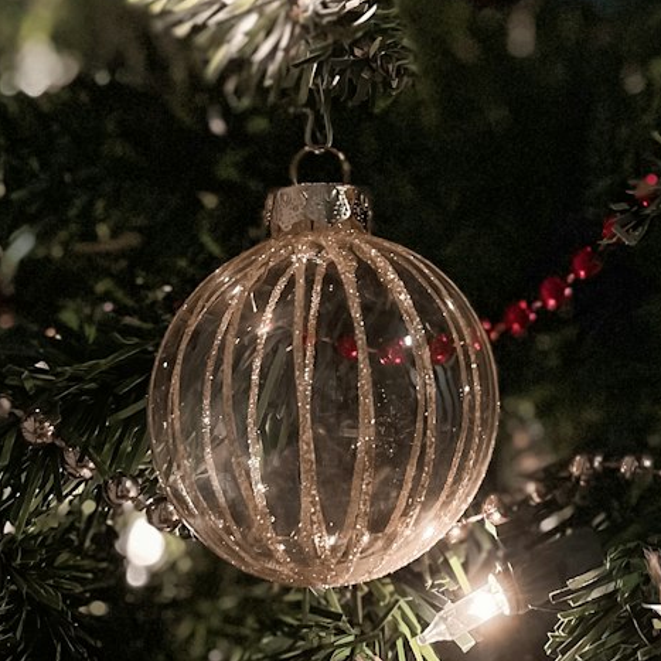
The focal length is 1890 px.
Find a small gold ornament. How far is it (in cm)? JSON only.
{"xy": [323, 398], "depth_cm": 36.1}
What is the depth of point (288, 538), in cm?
36.1
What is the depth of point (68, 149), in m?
0.448
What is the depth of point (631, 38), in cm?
46.3
